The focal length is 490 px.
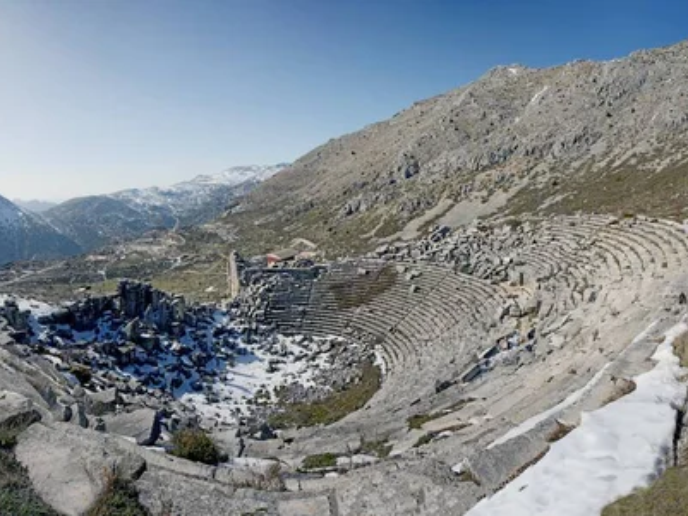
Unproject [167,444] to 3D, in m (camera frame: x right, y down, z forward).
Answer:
(-3.44, 3.66, 9.76)

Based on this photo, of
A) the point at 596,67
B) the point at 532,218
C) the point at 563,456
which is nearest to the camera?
the point at 563,456

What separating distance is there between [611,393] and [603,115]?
68000mm

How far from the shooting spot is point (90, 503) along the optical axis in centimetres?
656

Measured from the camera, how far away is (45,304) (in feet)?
88.4

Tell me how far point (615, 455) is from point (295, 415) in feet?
55.0

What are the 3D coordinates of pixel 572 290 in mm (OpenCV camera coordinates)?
(10158, 1454, 21719)

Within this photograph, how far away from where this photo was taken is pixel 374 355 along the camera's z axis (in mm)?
28164

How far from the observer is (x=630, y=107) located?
63645 millimetres

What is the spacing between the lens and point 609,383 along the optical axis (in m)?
8.82

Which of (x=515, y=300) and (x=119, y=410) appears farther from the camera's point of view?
(x=515, y=300)

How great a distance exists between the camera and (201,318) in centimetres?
3371

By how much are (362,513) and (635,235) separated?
23.0m

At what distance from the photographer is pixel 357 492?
736 cm

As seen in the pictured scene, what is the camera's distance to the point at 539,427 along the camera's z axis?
8072 millimetres

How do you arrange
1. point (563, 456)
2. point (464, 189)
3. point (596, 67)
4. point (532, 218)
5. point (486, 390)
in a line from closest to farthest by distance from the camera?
1. point (563, 456)
2. point (486, 390)
3. point (532, 218)
4. point (464, 189)
5. point (596, 67)

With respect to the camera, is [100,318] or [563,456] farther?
[100,318]

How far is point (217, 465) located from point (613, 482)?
6.26 meters

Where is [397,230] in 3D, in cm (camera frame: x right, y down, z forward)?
(675, -344, 6212)

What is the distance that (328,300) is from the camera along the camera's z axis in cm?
3567

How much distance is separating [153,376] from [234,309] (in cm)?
1331

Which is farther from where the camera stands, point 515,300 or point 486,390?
point 515,300

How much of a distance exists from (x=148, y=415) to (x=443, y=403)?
316 inches
